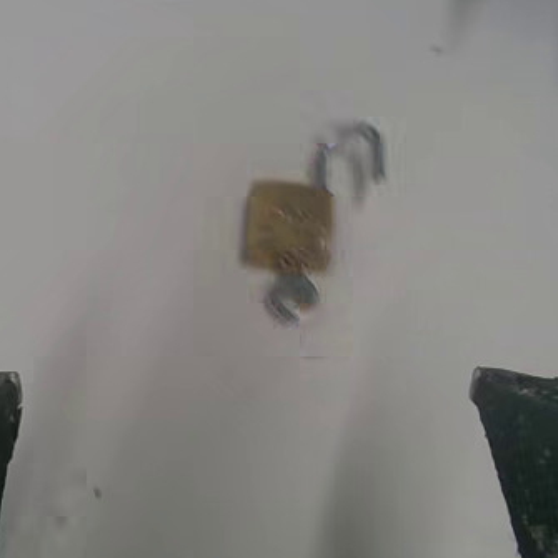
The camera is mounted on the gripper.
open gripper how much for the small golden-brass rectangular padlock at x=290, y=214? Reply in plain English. Just about 24 mm.
